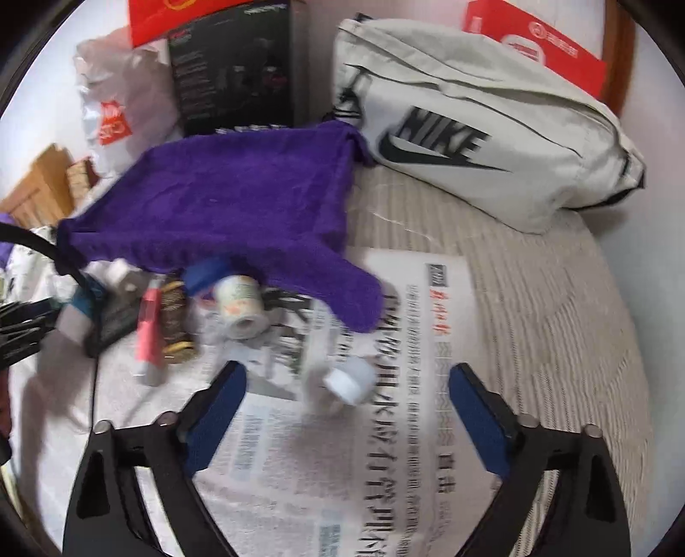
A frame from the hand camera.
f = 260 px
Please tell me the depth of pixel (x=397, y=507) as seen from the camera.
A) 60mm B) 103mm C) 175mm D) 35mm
B
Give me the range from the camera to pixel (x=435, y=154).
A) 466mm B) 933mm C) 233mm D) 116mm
C
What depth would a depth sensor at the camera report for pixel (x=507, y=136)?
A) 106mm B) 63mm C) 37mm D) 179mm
D
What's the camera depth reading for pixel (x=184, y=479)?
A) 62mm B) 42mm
B
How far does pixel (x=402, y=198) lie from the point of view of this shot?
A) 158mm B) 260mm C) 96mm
B
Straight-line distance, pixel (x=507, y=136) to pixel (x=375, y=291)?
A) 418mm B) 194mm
B
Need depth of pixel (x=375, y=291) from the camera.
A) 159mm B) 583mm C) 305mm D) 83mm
A
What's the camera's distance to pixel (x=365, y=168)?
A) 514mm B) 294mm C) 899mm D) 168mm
B
